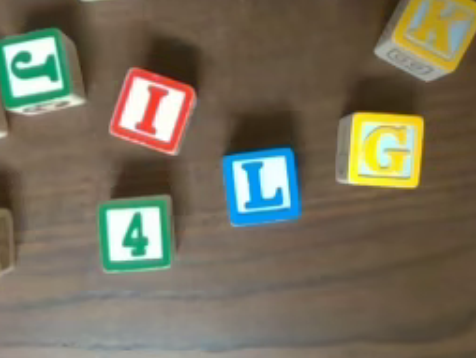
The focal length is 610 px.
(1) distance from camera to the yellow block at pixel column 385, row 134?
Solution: Approx. 25.6 cm.
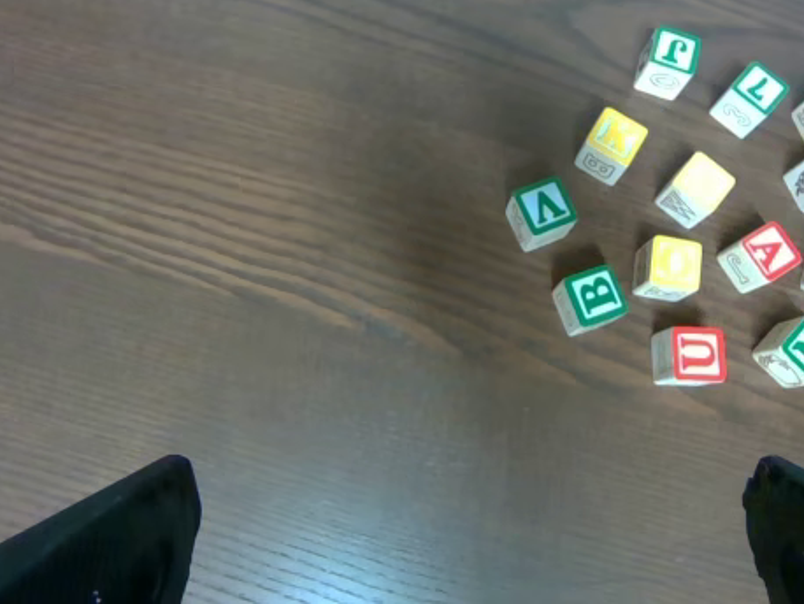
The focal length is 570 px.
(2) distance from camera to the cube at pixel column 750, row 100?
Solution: Approx. 36.2 cm.
